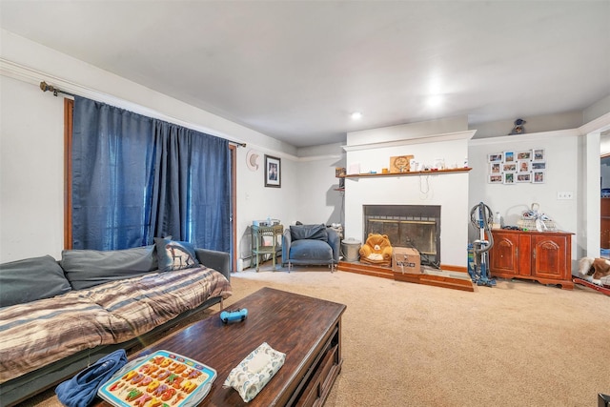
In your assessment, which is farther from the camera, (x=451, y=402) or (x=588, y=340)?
(x=588, y=340)

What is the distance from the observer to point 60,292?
1.71 m

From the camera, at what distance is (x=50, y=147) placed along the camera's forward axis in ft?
6.38

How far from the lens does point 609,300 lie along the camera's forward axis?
261 centimetres

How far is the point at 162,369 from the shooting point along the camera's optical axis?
97 centimetres

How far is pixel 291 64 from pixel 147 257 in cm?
243

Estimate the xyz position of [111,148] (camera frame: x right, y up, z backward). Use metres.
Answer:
(-1.97, 0.56, -2.25)

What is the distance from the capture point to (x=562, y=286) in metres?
3.03

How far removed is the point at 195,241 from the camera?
309 centimetres

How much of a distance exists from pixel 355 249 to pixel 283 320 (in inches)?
108

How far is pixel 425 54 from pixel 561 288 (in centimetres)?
362

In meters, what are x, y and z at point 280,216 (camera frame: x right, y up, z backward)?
(-0.54, -0.30, -4.93)

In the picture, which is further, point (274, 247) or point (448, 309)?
point (274, 247)

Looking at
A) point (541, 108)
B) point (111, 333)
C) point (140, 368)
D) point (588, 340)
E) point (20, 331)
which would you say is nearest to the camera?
point (140, 368)

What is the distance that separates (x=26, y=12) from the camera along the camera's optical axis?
1549mm

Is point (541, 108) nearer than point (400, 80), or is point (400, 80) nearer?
point (400, 80)

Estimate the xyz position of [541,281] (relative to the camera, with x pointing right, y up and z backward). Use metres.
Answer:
(3.32, -1.10, -3.11)

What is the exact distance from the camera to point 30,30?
1714 millimetres

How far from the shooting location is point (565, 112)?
3.34 meters

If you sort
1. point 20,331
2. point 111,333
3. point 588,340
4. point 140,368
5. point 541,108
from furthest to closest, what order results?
point 541,108
point 588,340
point 111,333
point 20,331
point 140,368

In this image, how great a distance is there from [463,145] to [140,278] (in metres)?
4.56

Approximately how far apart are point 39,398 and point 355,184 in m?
4.20

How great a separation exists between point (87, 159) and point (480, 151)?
5366mm
